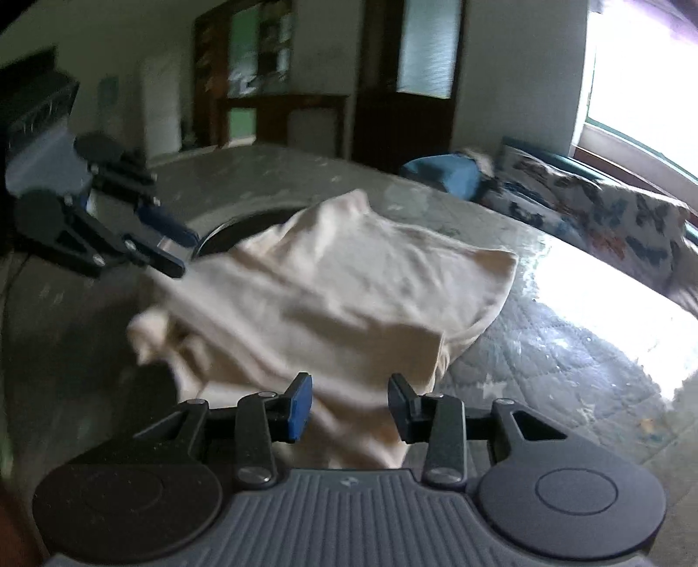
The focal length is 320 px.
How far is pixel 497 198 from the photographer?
4.705 feet

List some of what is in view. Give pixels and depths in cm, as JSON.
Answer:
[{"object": "grey quilted table cover", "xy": [567, 380], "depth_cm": 21.6}]

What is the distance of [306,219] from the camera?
37.8cm

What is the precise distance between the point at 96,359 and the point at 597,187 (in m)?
1.878

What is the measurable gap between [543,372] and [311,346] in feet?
0.599

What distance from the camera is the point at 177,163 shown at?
65.7 centimetres

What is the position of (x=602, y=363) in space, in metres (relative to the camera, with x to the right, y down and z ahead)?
(0.236, 0.056, 0.231)

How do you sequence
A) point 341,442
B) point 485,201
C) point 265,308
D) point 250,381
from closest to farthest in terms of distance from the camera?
point 341,442 < point 250,381 < point 265,308 < point 485,201

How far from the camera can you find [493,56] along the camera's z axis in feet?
4.587

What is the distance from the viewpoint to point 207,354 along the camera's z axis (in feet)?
0.616

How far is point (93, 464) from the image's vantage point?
0.048m

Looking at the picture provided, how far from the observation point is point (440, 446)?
68 millimetres

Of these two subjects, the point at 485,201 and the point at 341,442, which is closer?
the point at 341,442

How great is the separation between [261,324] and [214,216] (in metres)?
0.255

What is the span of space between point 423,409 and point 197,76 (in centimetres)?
503.3

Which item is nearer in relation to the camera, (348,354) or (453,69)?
(348,354)

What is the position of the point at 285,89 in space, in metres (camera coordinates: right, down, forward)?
(-0.578, -1.922, 2.422)

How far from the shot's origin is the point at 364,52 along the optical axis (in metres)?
1.930
